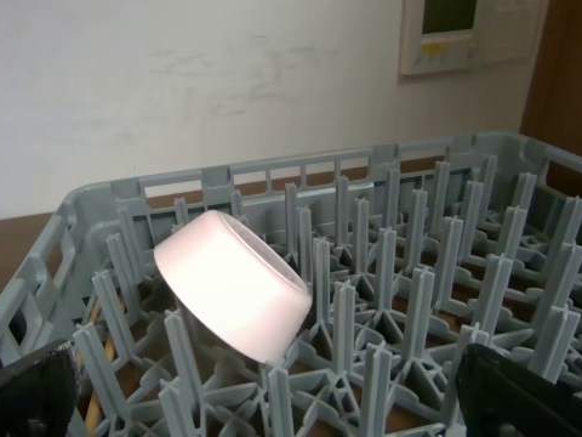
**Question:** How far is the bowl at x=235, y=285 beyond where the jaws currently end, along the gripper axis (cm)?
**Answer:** About 12.9 centimeters

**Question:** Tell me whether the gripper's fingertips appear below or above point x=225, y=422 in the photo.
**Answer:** Above

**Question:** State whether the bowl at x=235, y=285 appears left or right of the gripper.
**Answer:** Left

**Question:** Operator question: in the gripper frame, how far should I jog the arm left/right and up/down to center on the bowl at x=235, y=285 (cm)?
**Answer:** 1.7 centimeters left; 6.7 centimeters down

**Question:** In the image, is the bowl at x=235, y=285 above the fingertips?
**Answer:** Yes

